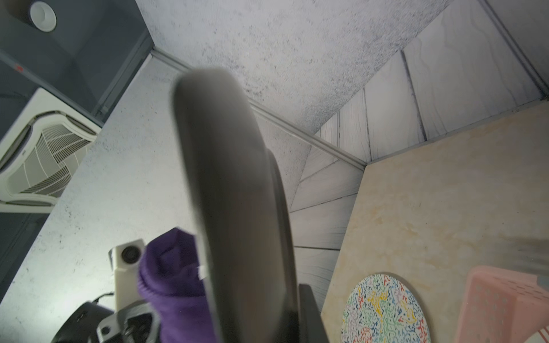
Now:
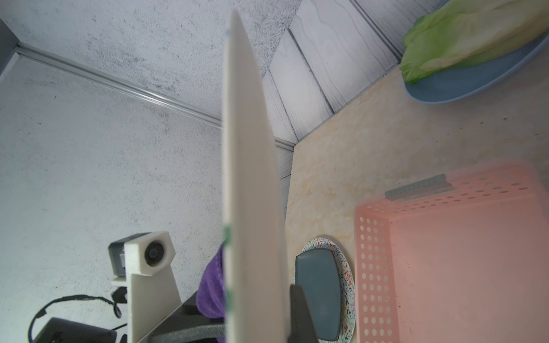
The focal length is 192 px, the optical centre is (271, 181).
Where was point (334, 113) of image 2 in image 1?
[427, 141]
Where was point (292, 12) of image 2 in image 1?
[412, 34]
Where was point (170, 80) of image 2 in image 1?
[260, 86]
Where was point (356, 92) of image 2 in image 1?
[465, 123]
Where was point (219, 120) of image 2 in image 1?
[294, 128]
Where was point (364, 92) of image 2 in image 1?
[480, 127]
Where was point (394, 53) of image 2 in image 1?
[540, 86]
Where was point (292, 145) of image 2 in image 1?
[364, 164]
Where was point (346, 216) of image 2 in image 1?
[428, 263]
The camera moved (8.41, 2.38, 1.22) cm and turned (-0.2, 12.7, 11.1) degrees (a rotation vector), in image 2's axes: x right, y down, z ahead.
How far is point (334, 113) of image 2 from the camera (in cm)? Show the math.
Same point in image 1: (427, 141)
Lens distortion: small
With the camera's turn undone = (427, 141) rotated by (0.2, -12.7, -11.1) degrees = (358, 124)
Parallax in x = 358 - 334 = 24 px
Pixels from centre = 358 - 271 = 87 px
Depth = (focal length * move right - pixels from centre * move ahead) / parallax = (192 * 8.41 - 87 * 1.22) / 24 = (1614.72 - 106.14) / 24 = 1508.58 / 24 = 62.9 cm
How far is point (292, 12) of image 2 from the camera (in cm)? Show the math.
Same point in image 1: (412, 34)
Lens distortion: small, but non-square pixels can throw off triangulation
Depth by eye ~ 39.6 cm
